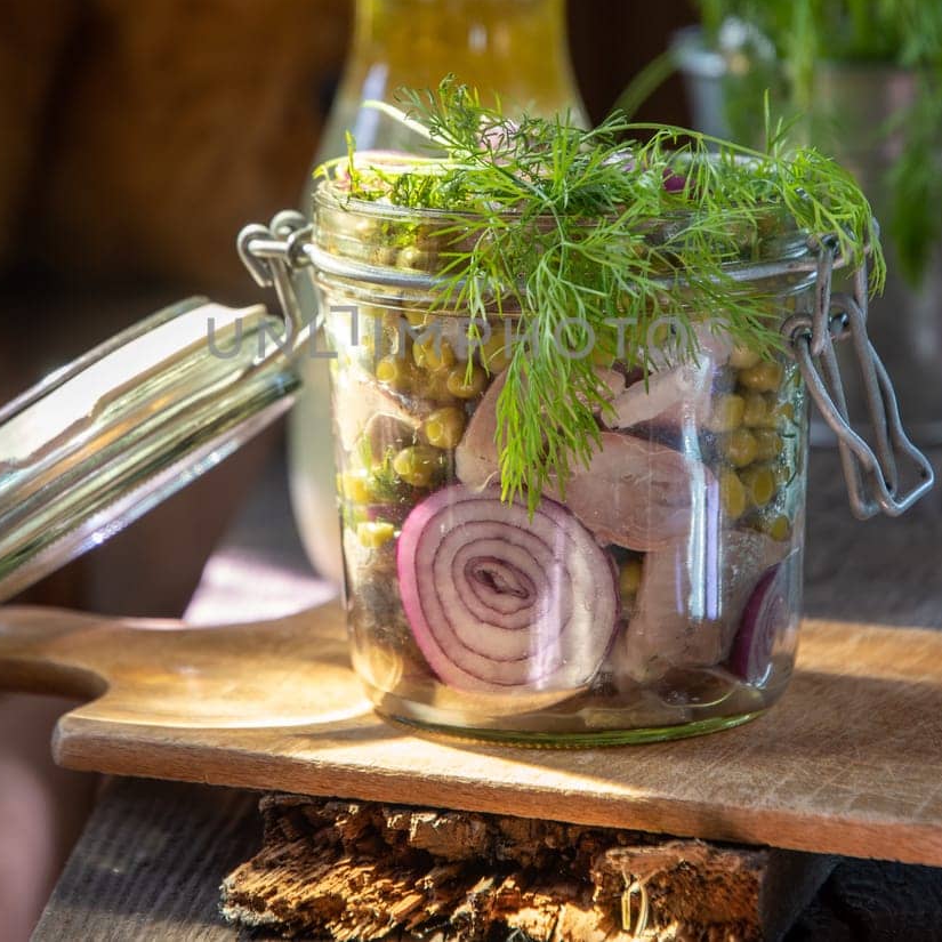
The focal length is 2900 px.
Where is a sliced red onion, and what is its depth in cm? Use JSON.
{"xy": [507, 597], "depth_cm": 57.5}
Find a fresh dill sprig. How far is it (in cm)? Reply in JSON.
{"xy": [598, 247], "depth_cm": 56.2}
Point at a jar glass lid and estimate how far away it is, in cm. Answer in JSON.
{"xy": [73, 464], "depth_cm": 62.8}
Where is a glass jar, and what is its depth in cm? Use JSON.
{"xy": [428, 490], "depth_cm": 58.4}
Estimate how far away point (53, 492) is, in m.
0.629
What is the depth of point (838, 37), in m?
0.843
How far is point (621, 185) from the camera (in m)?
0.572
